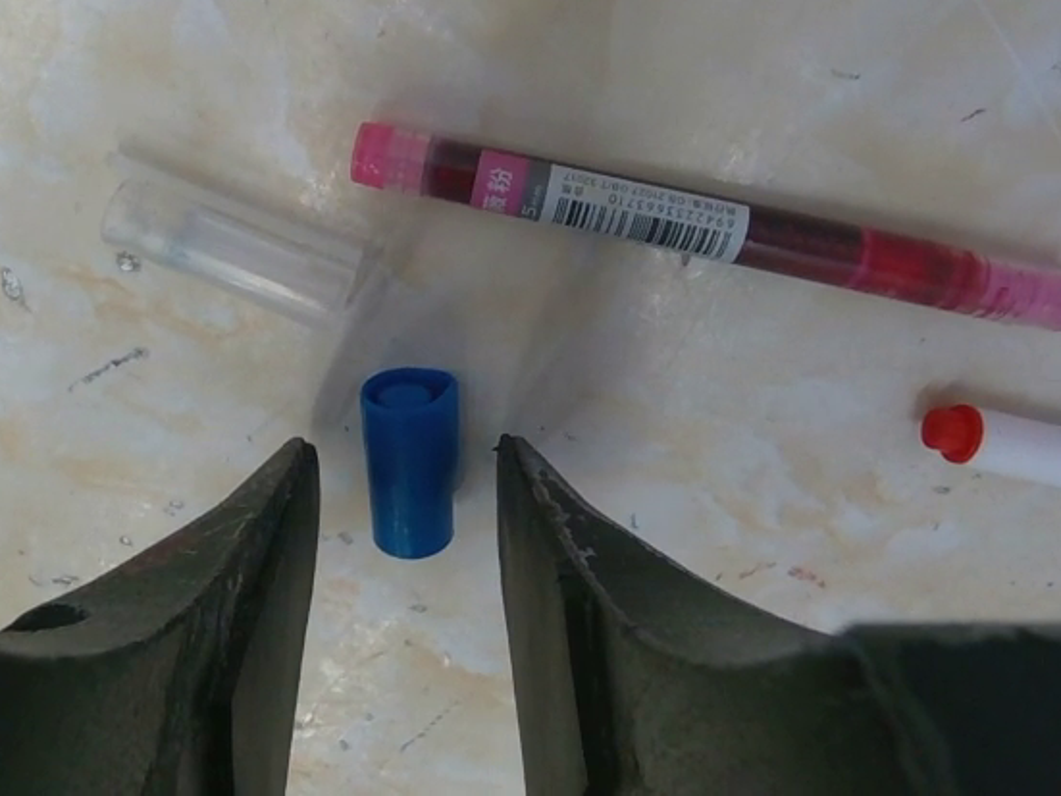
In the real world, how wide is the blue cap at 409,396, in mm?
approximately 15 millimeters
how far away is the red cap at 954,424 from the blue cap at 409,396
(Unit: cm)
approximately 8.9 centimeters
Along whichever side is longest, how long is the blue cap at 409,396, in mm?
approximately 34 millimeters
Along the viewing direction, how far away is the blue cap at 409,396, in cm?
approximately 13.9 centimeters
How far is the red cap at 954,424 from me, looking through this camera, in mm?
approximately 134 millimeters
